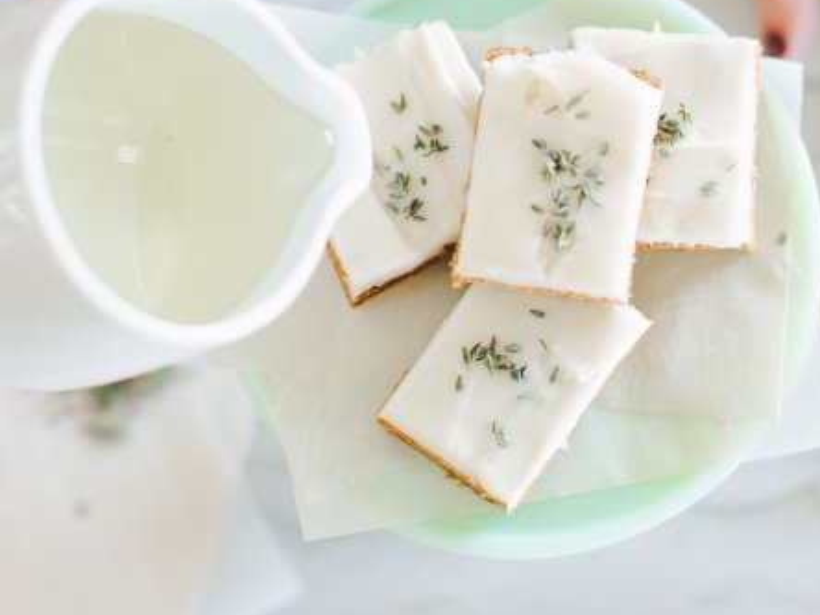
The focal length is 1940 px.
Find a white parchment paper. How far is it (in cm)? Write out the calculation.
Location: (639, 405)
Edge pixels: (252, 388), (817, 327)
Span in pixels = sqrt((817 - 252)^2 + (388 - 327)^2) = 568 px
True span: about 16.3 cm
Depth = focal length * true span / span in pixels = 1940 * 16.3 / 568 = 55.7 cm
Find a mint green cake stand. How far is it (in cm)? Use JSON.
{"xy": [638, 4], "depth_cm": 58.0}
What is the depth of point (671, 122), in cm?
55.4
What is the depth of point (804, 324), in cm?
55.6
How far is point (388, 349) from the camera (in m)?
0.564
